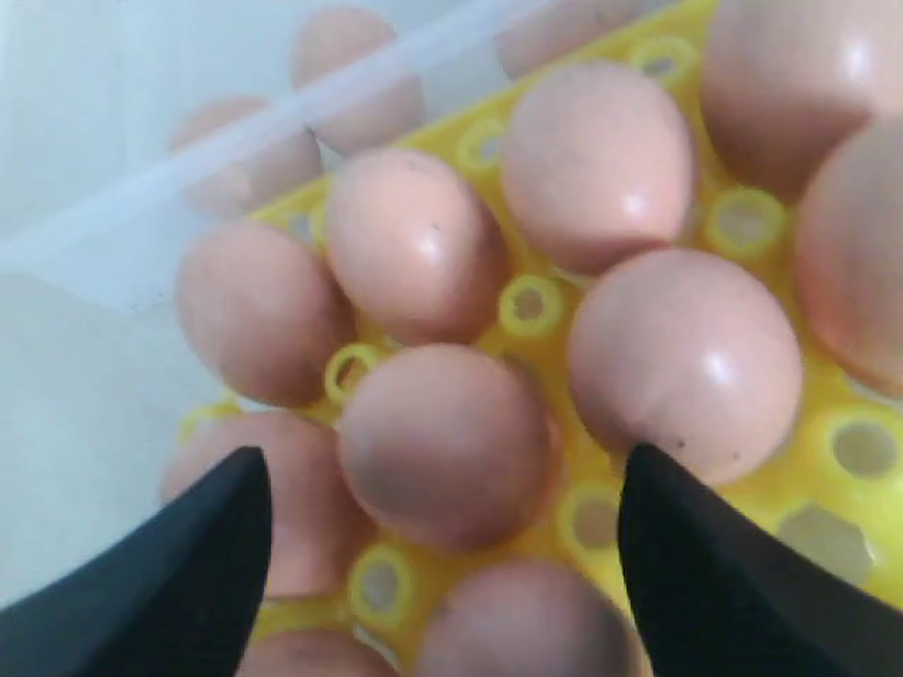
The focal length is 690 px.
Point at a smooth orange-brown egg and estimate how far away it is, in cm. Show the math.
Position in the image: (445, 446)
Edge pixels: (351, 399), (541, 493)
Span in the image = sqrt((541 - 351)^2 + (493 - 399)^2) = 212 px
Actual span ≈ 4.2 cm
Depth = focal length * actual span / span in the image = 690 * 4.2 / 212 = 13.7 cm
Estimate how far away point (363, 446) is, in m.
0.13
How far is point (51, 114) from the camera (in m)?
0.37
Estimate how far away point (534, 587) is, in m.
0.12
